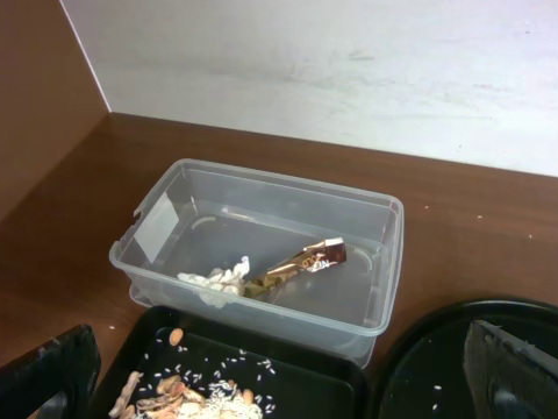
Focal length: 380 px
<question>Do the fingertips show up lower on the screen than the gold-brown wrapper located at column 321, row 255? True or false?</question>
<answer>True</answer>
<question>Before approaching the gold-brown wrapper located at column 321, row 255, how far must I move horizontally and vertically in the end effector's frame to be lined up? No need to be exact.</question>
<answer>49 mm right, 201 mm down</answer>
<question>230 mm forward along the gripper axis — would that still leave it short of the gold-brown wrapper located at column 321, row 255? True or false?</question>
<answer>True</answer>
